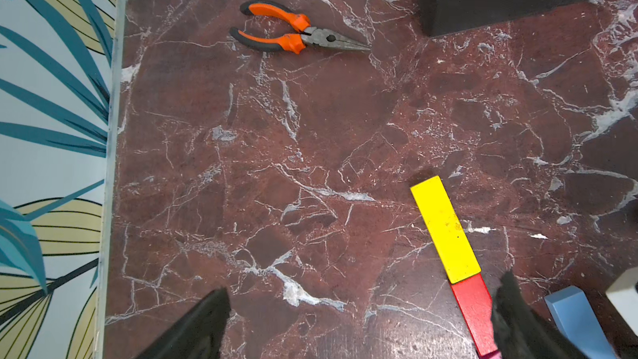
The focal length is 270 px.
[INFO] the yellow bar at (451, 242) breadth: 3 cm
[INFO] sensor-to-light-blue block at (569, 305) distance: 24 cm
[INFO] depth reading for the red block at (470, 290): 25 cm
